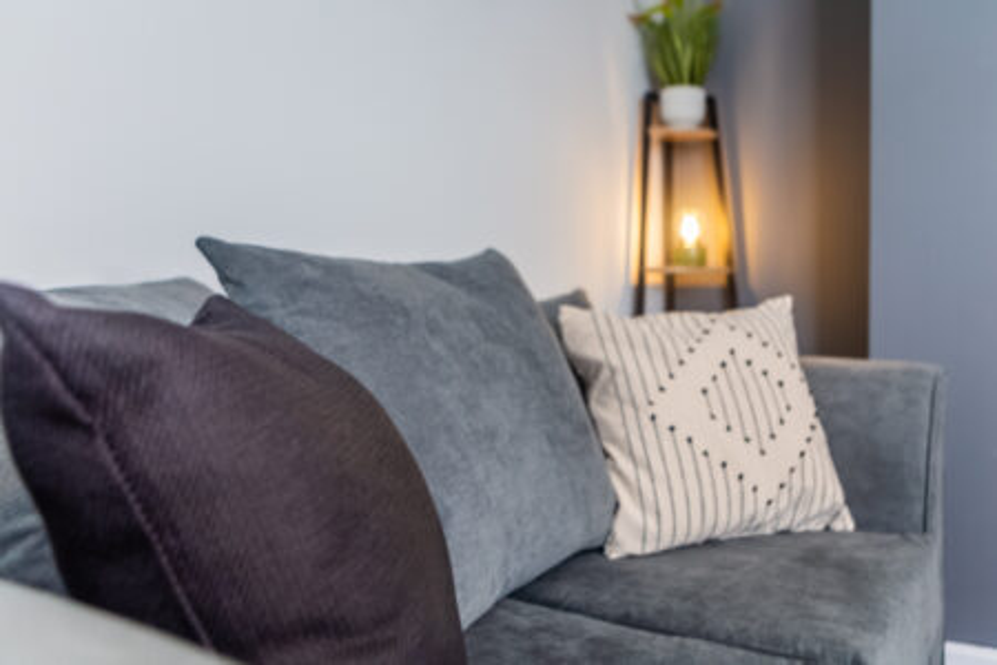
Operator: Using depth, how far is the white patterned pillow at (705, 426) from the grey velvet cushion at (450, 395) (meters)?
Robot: 0.50 meters
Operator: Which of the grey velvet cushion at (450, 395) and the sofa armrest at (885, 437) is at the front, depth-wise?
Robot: the grey velvet cushion
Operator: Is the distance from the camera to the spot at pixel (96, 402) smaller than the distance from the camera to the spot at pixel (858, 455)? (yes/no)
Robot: yes
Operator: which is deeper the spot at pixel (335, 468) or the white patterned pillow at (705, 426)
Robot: the white patterned pillow at (705, 426)
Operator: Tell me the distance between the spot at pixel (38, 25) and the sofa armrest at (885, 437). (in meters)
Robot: 1.47 meters
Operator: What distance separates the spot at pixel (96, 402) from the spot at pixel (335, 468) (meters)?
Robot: 0.23 meters
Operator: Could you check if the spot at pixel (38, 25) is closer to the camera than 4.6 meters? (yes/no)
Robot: yes
